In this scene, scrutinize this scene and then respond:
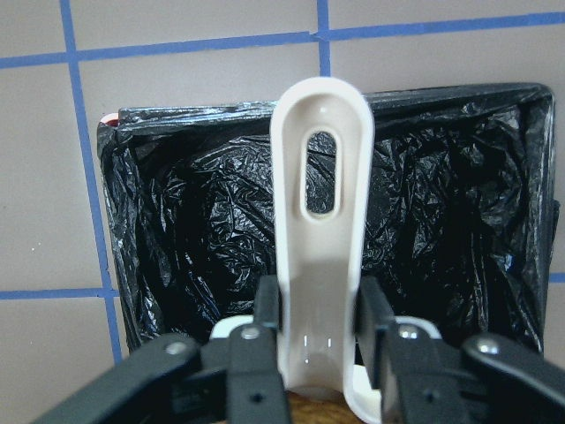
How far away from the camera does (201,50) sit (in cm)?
37.2

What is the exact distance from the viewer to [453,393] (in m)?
0.082

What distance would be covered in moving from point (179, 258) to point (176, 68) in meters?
0.175

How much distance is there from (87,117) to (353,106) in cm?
34.4

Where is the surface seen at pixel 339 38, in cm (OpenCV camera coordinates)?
(4.7, -15.3, 36.2)

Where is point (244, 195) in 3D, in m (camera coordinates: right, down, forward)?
(-0.038, -0.013, 0.372)

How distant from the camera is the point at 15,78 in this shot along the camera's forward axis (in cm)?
38.7

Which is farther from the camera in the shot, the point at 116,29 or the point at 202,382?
the point at 116,29

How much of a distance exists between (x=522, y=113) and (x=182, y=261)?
303mm

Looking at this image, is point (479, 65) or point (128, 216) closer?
point (128, 216)

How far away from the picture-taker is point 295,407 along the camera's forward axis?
166 mm

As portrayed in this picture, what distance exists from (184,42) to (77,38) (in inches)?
4.03

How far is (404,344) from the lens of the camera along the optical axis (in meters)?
0.103

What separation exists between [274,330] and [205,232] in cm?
27.1

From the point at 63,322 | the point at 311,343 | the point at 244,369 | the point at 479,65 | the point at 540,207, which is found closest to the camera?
the point at 244,369

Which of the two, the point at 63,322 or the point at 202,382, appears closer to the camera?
the point at 202,382

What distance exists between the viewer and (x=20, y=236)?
0.411 meters

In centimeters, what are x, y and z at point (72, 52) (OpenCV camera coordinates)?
(-19.9, -14.7, 38.0)

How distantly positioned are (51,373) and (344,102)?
1.509 ft

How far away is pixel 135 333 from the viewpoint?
36.2cm

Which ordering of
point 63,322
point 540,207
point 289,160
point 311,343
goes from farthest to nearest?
point 63,322 > point 540,207 > point 311,343 > point 289,160

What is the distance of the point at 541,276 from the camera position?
12.59 inches

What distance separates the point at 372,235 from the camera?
37.4cm
